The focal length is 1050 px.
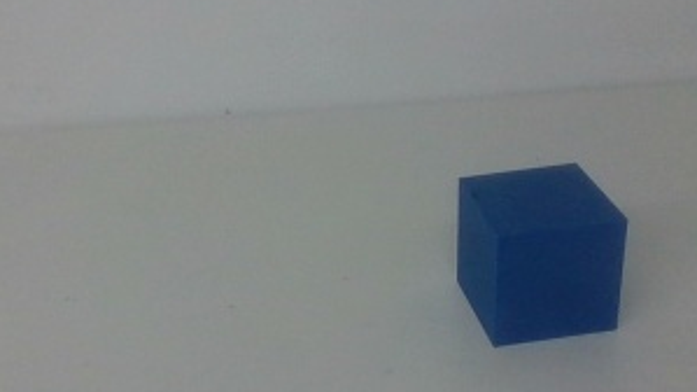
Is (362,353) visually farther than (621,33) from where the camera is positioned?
No

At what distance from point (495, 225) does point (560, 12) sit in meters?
0.261

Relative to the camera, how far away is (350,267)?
0.479m

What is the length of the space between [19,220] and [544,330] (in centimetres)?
27.8

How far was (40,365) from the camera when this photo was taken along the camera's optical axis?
0.421m

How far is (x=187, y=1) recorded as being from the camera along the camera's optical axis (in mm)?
604

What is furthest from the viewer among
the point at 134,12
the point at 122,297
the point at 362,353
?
the point at 134,12

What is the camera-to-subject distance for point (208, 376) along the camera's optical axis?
41.0 cm

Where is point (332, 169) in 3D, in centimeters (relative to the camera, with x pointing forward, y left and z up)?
(57.4, 0.9, 1.5)

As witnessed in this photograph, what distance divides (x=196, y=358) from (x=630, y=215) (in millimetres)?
221

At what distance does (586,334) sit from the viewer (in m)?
0.424

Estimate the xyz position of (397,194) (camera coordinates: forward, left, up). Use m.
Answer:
(0.541, -0.025, 0.001)

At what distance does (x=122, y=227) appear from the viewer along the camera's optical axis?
52.5 centimetres

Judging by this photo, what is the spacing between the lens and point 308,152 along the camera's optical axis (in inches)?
23.38

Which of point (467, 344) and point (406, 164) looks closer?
point (467, 344)

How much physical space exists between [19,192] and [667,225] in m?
0.335

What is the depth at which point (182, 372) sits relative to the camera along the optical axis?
0.412 m

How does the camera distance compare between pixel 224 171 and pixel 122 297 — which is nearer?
pixel 122 297

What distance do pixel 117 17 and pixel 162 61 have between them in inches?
1.41

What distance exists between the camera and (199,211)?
53.6cm

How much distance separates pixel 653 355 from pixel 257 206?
21.5cm

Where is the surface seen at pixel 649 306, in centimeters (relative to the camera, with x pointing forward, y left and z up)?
(44.0, -12.3, -4.6)

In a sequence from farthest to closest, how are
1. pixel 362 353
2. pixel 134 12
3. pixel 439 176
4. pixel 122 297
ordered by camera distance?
pixel 134 12 > pixel 439 176 > pixel 122 297 > pixel 362 353
